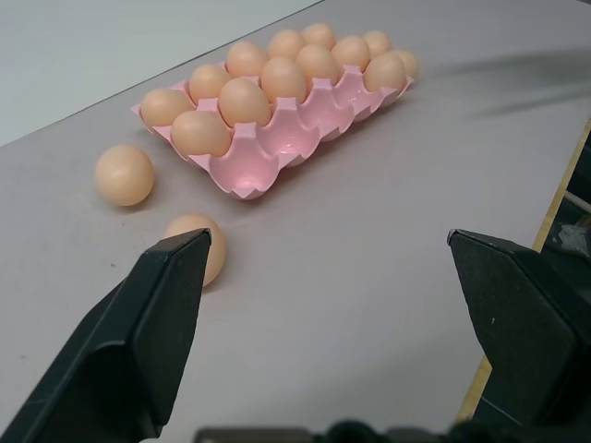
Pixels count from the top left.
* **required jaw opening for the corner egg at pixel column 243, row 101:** 0.038 metres
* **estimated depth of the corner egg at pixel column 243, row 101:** 0.276 metres
